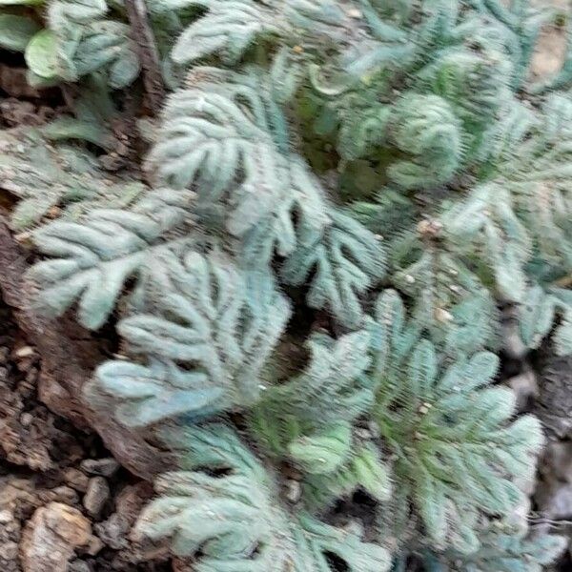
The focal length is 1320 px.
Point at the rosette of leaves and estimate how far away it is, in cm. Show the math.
Pixel: (450, 434)
Edge pixels: (393, 300), (477, 546)
Span in the image = √((477 − 393)² + (546 − 300)²) = 260 px
Actual span ≈ 3.1 cm
Depth = focal length × actual span / span in the image = 1320 × 3.1 / 260 = 15.7 cm
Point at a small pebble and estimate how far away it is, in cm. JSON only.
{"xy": [96, 496], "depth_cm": 16.2}
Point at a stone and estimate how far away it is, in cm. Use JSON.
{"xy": [52, 538], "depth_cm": 15.8}
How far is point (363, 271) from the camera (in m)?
0.159
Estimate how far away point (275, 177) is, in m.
0.149
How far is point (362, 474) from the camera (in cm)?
15.1
